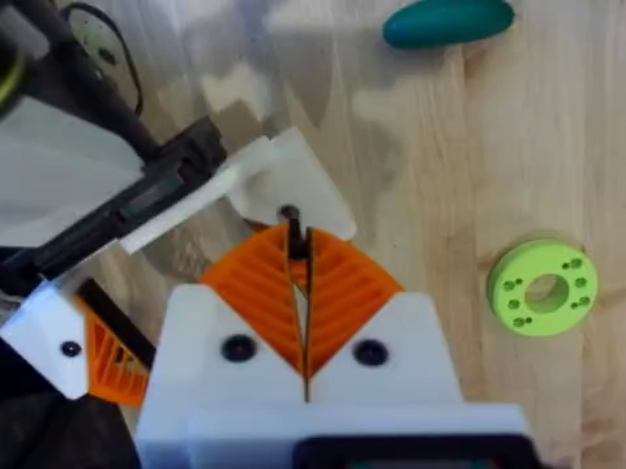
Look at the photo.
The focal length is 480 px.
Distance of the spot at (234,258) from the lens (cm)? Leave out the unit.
17.2

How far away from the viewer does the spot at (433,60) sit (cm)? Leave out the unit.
36.0

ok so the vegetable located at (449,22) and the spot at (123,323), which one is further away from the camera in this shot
vegetable located at (449,22)

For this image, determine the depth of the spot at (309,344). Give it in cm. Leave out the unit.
15.0

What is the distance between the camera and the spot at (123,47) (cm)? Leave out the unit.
34.8

